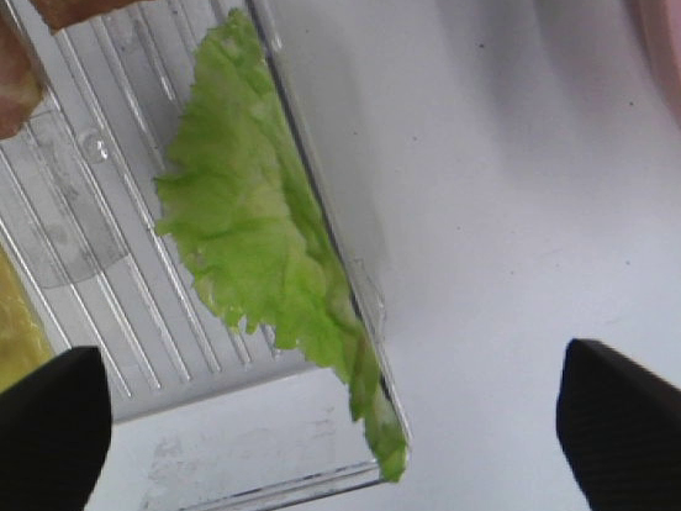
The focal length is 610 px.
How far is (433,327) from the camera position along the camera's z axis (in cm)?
20.7

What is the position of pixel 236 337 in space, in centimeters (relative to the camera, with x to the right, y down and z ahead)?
(-3.5, 2.8, 20.6)

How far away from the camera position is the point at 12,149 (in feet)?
0.591

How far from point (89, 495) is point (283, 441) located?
3.12 inches

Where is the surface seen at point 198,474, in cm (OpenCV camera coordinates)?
(-4.2, 6.5, 18.5)

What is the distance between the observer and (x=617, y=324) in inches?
8.17

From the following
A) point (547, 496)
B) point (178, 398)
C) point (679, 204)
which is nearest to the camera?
point (679, 204)

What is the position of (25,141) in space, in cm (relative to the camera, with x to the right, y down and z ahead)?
(-9.3, -3.4, 17.9)

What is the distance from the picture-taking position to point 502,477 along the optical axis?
232 millimetres

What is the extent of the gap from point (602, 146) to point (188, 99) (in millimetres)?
124

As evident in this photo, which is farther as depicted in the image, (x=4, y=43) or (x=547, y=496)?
(x=547, y=496)

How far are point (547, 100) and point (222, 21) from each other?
0.096 m

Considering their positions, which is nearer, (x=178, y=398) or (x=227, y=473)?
(x=227, y=473)

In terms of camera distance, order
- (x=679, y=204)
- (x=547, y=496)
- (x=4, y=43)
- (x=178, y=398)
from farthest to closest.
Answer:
1. (x=547, y=496)
2. (x=178, y=398)
3. (x=679, y=204)
4. (x=4, y=43)

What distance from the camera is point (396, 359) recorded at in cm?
21.2

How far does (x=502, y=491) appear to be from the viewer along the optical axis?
0.235 metres

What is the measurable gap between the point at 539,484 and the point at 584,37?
15.9 centimetres

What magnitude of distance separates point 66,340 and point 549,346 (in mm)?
163

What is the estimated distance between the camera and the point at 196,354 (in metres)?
0.209

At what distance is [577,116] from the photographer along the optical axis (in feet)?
0.589

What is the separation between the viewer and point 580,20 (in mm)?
169

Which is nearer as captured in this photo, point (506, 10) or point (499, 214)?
point (506, 10)

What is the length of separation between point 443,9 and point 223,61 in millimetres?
62
